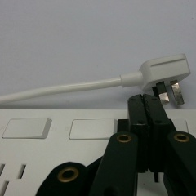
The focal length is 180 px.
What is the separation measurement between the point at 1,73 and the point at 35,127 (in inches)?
4.29

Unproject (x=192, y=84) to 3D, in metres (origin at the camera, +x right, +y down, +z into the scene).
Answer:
(0.085, -0.012, 0.149)

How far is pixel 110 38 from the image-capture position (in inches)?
8.14

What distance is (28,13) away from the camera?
0.269m

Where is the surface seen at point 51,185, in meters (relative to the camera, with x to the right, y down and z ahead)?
(-0.013, 0.026, 0.055)

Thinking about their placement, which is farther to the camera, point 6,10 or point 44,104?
point 6,10

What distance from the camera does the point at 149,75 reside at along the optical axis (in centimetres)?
12.5

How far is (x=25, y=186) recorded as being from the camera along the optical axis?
102 mm

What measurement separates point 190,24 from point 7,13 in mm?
253

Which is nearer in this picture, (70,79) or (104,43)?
(70,79)

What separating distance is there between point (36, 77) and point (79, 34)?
0.075 metres

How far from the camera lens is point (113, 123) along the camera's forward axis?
0.110 meters

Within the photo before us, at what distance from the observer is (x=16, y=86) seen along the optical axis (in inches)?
7.27

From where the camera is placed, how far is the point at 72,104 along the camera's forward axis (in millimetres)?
160

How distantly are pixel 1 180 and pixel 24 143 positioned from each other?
0.87 inches

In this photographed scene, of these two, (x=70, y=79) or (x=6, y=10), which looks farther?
(x=6, y=10)

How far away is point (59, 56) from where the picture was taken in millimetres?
202
